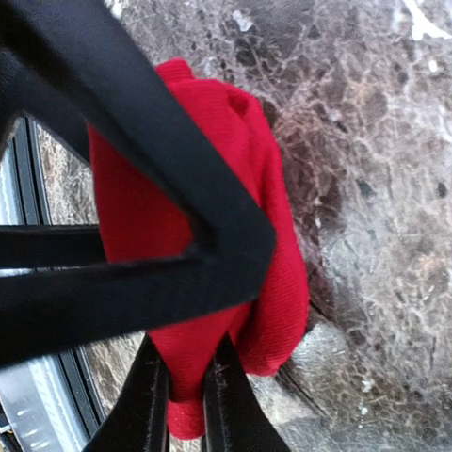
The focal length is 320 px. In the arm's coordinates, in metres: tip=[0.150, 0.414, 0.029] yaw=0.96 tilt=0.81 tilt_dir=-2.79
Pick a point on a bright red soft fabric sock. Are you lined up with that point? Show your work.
Bright red soft fabric sock: at (142, 225)
Where the gripper would land if lowered vertically: (229, 318)
Gap right in the picture ≈ 0.004 m
Gap up in the picture ≈ 0.033 m
Picture right, in the arm's axes = (cos(yaw), sin(yaw)) = (cos(0.96), sin(0.96)) = (0.574, 0.819)
Picture up, in the arm's axes = (-sin(yaw), cos(yaw)) = (-0.819, 0.574)
Move = gap right × picture right + gap up × picture up = 0.004 × (0.574, 0.819) + 0.033 × (-0.819, 0.574) = (-0.025, 0.022) m
Goal = tip + move = (0.150, 0.414) + (-0.025, 0.022) = (0.125, 0.436) m
Length of the move = √((-0.025)² + 0.022²) = 0.033 m
Lined up (within 0.02 m)? 0.033 ≥ 0.02, so no
